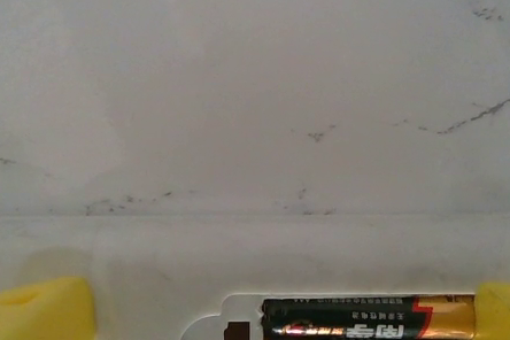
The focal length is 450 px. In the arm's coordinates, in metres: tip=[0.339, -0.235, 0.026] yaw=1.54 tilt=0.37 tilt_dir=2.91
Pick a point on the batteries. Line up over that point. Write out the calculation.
Batteries: at (370, 331)
Going straight down, the gripper lands at: (281, 303)
Gap right in the image ≈ 0.018 m
Gap up in the image ≈ -0.004 m
Image right, in the arm's axes = (cos(yaw), sin(yaw)) = (cos(1.54), sin(1.54)) = (0.031, 1.000)
Image up, in the arm's axes = (-sin(yaw), cos(yaw)) = (-1.000, 0.031)
Move = gap right * image right + gap up * image up = 0.018 * (0.031, 1.000) + (-0.004) * (-1.000, 0.031) = (0.005, 0.018) m
New position = tip + move = (0.339, -0.235) + (0.005, 0.018) = (0.344, -0.217) m
Length of the move = sqrt(0.005^2 + 0.018^2) = 0.019 m
Lined up to begin with (within 0.02 m)? 0.019 < 0.02, so yes
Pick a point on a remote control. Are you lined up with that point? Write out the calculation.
Remote control: at (141, 262)
Going straight down, the gripper lands at: (281, 303)
Gap right in the image ≈ -0.028 m
Gap up in the image ≈ 0.011 m
Image right, in the arm's axes = (cos(yaw), sin(yaw)) = (cos(1.54), sin(1.54)) = (0.031, 1.000)
Image up, in the arm's axes = (-sin(yaw), cos(yaw)) = (-1.000, 0.031)
Move = gap right * image right + gap up * image up = -0.028 * (0.031, 1.000) + 0.011 * (-1.000, 0.031) = (-0.012, -0.028) m
New position = tip + move = (0.339, -0.235) + (-0.012, -0.028) = (0.327, -0.263) m
Length of the move = sqrt((-0.012)^2 + (-0.028)^2) = 0.030 m
Lined up (within 0.02 m)? 0.030 >= 0.02, so no
